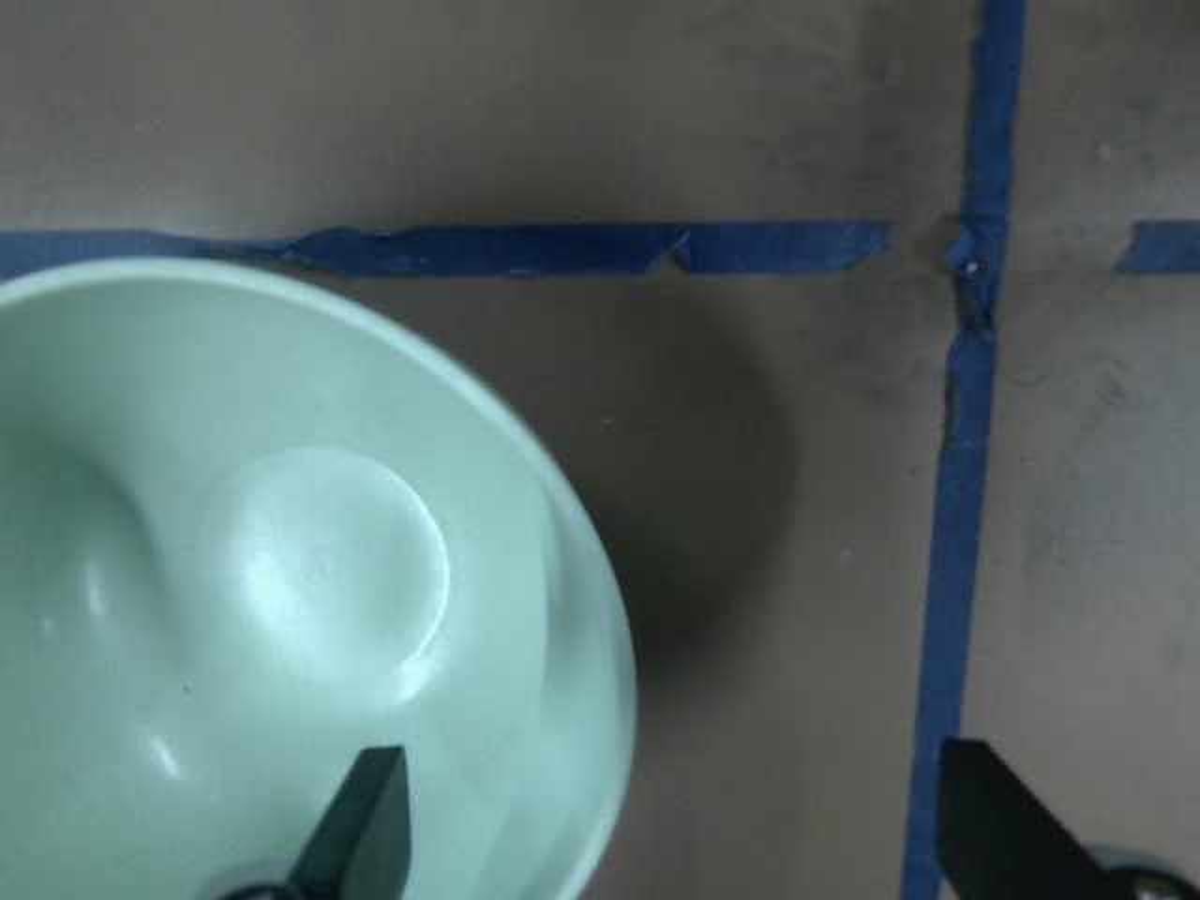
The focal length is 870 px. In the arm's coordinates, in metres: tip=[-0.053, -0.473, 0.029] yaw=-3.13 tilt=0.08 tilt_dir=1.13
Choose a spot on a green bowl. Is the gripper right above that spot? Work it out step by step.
Green bowl: at (293, 552)
Spot straight below the gripper: (663, 686)
Offset right in the picture ≈ -0.077 m
Offset up in the picture ≈ 0.034 m
Picture right, in the arm's axes = (cos(yaw), sin(yaw)) = (cos(-3.13), sin(-3.13)) = (-1.000, -0.012)
Picture up, in the arm's axes = (-sin(yaw), cos(yaw)) = (0.012, -1.000)
Move = offset right × picture right + offset up × picture up = -0.077 × (-1.000, -0.012) + 0.034 × (0.012, -1.000) = (0.077, -0.033) m
New position = tip + move = (-0.053, -0.473) + (0.077, -0.033) = (0.024, -0.506) m
Length of the move = √(0.077² + (-0.033)²) = 0.084 m
Lined up (within 0.02 m)? 0.084 ≥ 0.02, so no
